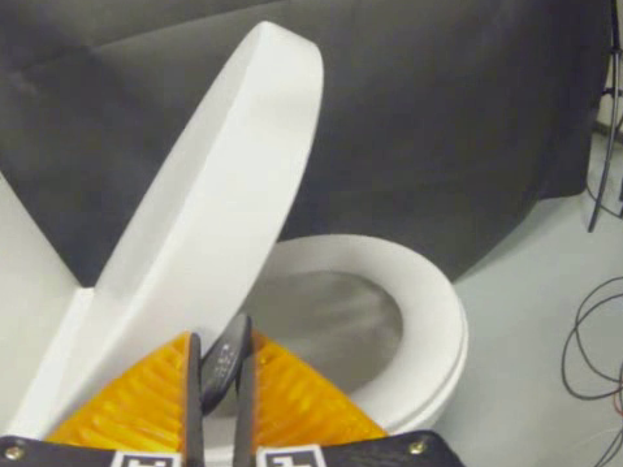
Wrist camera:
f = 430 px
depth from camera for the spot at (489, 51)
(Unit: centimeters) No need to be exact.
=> About 62 centimeters.
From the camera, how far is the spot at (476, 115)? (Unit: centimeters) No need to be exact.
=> The spot at (476, 115) sits about 69 centimeters away.
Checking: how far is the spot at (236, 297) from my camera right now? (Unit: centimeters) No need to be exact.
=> Roughly 14 centimeters.
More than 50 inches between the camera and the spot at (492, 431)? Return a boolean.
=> False
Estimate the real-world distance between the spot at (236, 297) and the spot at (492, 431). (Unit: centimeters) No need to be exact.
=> Estimated: 63 centimeters.
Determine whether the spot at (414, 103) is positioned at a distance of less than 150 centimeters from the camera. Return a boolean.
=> True
